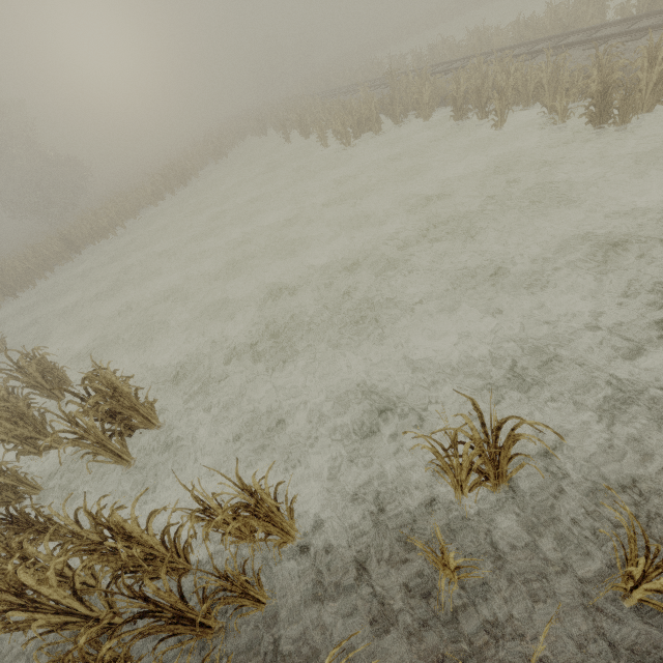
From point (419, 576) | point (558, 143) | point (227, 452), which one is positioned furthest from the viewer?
point (558, 143)

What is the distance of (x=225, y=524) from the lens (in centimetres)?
399

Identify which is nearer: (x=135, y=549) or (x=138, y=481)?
(x=135, y=549)

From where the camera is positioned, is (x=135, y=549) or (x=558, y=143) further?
(x=558, y=143)

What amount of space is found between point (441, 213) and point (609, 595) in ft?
28.1

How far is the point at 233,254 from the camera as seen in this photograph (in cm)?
1296

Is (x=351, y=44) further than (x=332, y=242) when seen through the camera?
Yes

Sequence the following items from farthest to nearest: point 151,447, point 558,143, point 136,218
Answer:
1. point 136,218
2. point 558,143
3. point 151,447

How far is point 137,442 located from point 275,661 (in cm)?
508

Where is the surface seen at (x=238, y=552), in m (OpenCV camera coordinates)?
(-1.27, 3.03, 4.54)

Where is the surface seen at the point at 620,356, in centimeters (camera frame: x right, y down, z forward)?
(399, 35, 459)

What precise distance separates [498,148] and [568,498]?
37.0 ft

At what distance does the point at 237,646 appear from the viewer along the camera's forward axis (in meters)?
3.76

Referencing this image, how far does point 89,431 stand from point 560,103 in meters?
14.3

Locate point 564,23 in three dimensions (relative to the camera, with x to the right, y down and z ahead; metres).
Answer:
(10.68, -14.16, 15.23)

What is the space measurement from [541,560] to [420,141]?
50.9ft

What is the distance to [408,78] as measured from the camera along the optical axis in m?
16.6

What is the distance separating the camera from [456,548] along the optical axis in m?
3.69

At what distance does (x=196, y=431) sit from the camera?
21.7 feet

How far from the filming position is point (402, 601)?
3.53 m

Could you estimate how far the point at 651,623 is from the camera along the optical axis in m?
2.82

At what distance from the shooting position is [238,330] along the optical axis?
8.80 metres
